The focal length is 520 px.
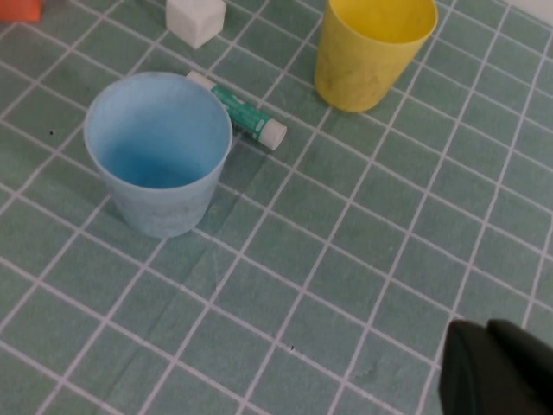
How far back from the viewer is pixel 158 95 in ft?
1.023

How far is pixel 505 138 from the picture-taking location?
0.439 metres

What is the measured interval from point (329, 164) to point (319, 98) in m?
0.062

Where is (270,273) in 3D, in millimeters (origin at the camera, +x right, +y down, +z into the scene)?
(0, 39, 352)

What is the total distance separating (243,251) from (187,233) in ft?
0.130

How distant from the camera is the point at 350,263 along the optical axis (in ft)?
1.201

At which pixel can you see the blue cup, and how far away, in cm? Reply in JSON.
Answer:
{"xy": [161, 155], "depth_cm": 35.7}

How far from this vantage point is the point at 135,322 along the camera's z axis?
32.6 centimetres

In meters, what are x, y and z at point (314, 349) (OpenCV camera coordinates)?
(0.028, 0.086, 0.336)

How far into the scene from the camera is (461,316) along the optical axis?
0.364m

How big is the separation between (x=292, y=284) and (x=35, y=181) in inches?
7.32

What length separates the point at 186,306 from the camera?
13.18 inches

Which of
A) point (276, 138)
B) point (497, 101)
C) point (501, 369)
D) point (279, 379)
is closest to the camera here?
point (501, 369)

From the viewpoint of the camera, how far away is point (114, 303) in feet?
1.077

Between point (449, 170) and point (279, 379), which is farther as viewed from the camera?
point (449, 170)

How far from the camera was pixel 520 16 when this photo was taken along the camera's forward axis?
50.6cm

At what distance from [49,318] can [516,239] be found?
332 millimetres

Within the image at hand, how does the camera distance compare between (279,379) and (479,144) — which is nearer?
(279,379)
